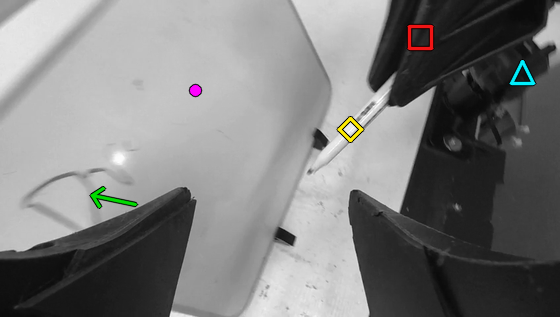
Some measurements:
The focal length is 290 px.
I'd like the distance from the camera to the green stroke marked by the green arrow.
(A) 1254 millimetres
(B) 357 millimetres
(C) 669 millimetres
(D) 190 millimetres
(D) 190 millimetres

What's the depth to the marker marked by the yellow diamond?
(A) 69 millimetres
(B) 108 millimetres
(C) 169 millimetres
(C) 169 millimetres

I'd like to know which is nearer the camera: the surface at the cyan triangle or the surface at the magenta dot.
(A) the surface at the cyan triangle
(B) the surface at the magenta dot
(B) the surface at the magenta dot

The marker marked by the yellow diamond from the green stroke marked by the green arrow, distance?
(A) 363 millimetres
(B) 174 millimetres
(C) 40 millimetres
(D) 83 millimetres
(B) 174 millimetres

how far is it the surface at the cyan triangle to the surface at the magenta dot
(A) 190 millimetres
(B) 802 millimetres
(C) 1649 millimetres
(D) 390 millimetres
(D) 390 millimetres

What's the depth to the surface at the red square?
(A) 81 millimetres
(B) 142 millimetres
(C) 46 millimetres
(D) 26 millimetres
(B) 142 millimetres

